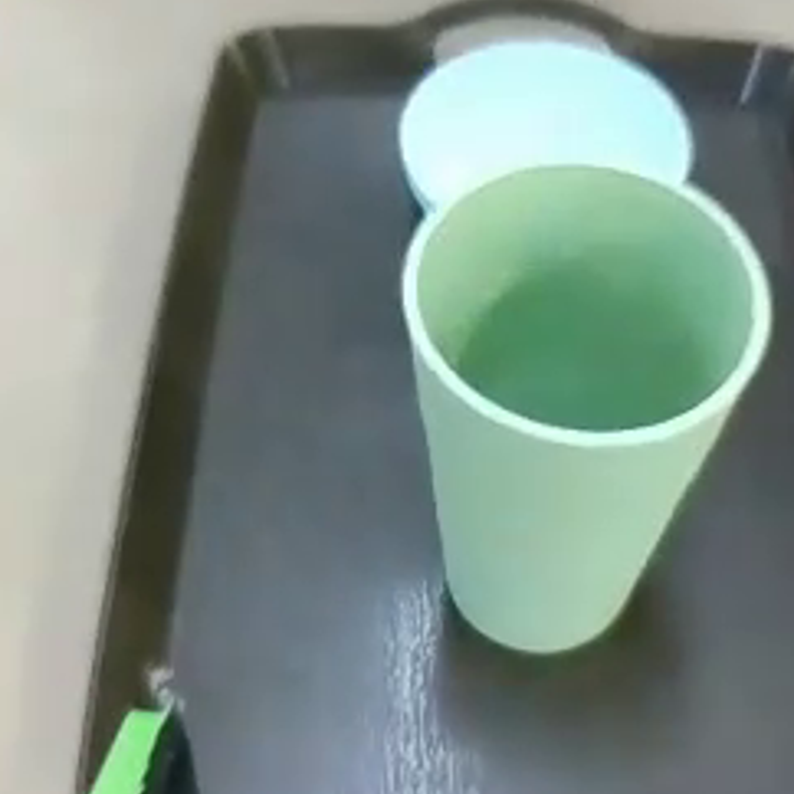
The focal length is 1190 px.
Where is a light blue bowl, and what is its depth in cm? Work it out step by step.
Pixel: (506, 106)
Edges: (402, 134), (676, 102)
Apparent size = √((676 − 402)² + (134 − 102)²) = 276 px
Actual size ≈ 11.4 cm
Distance from the camera = focal length × actual size ÷ apparent size = 1190 × 11.4 ÷ 276 = 49.2 cm
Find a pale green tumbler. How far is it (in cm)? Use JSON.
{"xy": [588, 306], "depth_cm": 34.3}
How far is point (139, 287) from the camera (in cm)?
48.8
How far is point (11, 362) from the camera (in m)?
0.465
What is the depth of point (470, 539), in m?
0.337
